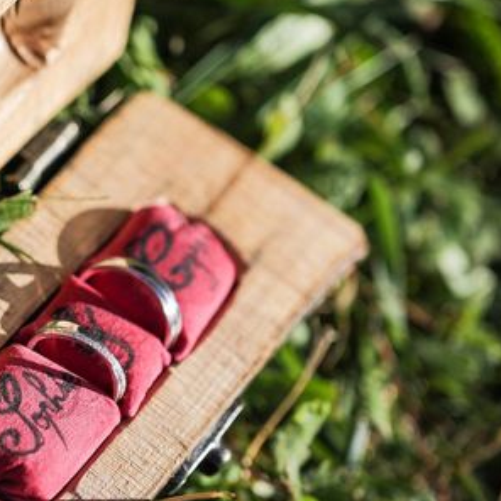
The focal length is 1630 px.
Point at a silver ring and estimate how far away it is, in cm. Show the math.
Location: (85, 342)
Endpoints: (44, 325), (126, 378)
Size in pixels = √((126 - 44)² + (378 - 325)²) = 98 px
Real size ≈ 2.0 cm
Depth = focal length · real size / size in pixels = 1630 · 2.0 / 98 = 33.3 cm
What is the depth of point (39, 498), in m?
0.333
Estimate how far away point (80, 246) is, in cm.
37.2
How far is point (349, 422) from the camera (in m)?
0.426
